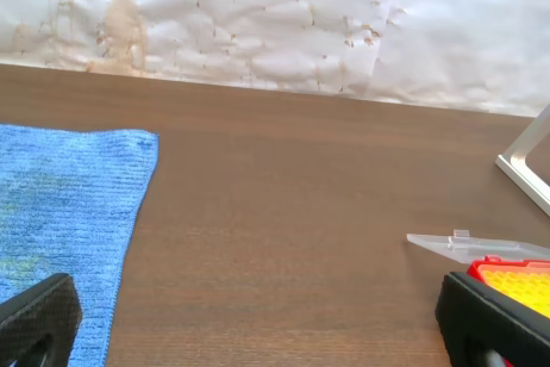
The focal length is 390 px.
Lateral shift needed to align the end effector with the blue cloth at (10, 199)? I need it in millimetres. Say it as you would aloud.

Left by two hundred twenty-two millimetres.

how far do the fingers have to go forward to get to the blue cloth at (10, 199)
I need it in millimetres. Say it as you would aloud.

One hundred ninety-seven millimetres.

